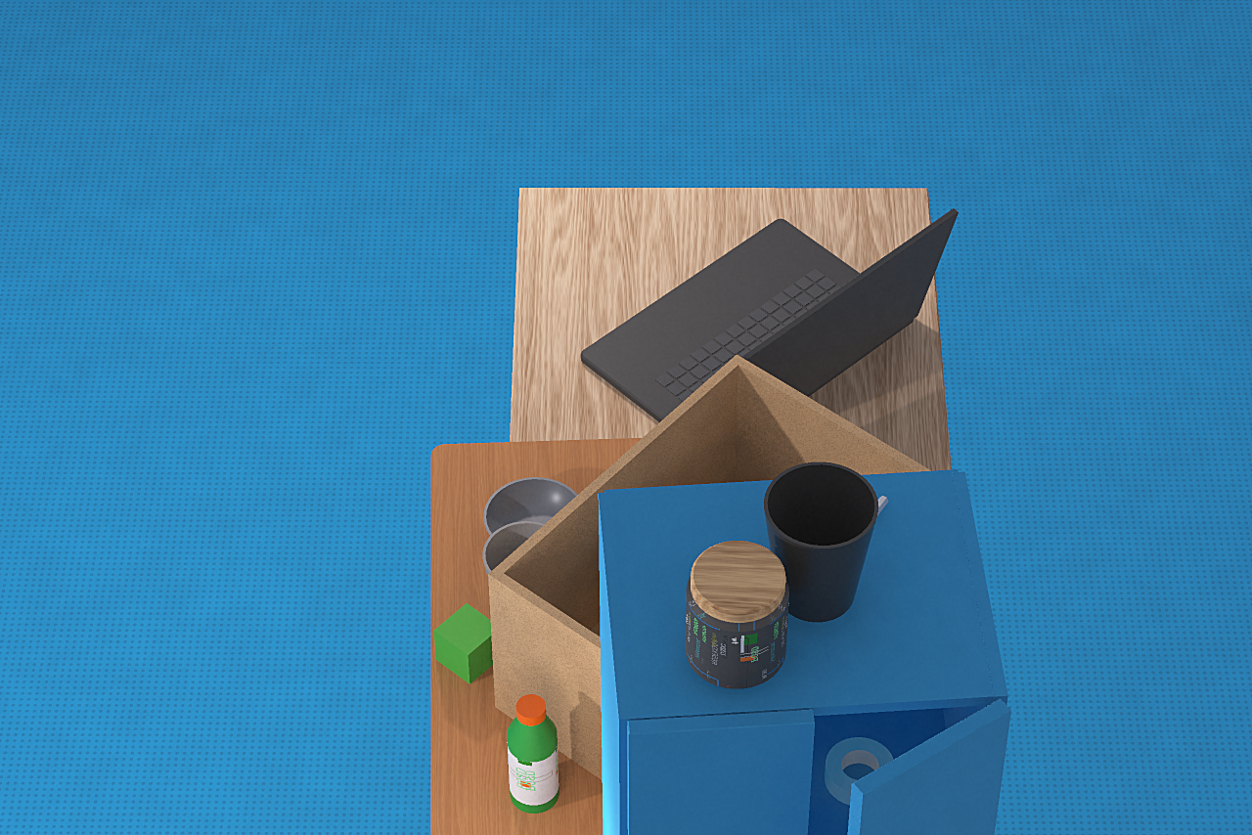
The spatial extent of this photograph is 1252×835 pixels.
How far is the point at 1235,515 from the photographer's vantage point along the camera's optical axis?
4.816m

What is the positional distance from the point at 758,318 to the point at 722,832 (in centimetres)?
127.9

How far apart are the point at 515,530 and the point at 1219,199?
2114 millimetres

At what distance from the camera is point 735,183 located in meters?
5.298

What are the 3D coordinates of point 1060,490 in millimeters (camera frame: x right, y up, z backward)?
(644, -108, -4850)

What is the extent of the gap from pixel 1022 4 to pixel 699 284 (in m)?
1.899

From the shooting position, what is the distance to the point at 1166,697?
4.589m

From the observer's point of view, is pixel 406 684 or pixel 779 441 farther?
pixel 406 684

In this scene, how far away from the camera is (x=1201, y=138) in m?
5.367

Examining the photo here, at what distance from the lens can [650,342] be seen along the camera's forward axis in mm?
3811

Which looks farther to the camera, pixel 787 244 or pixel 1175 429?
pixel 1175 429

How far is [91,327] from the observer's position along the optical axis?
5083 millimetres

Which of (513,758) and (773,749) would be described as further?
(513,758)

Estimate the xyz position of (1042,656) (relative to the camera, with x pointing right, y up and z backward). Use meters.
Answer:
(0.590, -0.339, -4.639)

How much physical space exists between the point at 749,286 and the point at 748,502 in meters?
1.198

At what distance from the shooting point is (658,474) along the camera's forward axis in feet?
11.413

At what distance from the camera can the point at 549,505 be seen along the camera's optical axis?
11.966 feet
